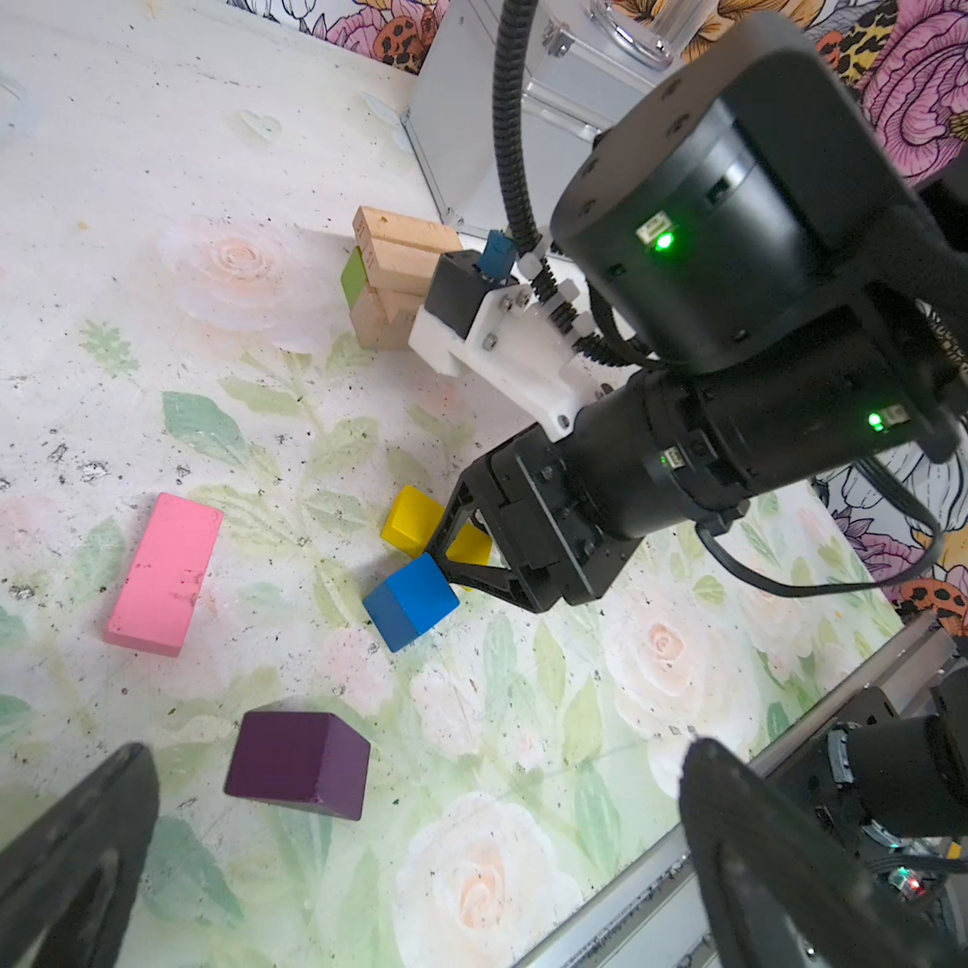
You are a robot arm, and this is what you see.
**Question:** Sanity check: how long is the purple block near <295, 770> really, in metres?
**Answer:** 0.055

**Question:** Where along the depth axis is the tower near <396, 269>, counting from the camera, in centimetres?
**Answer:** 32.9

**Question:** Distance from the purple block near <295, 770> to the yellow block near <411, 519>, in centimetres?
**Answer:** 13.0

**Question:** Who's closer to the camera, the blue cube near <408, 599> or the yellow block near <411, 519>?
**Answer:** blue cube

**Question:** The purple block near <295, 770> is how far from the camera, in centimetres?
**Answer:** 20.6

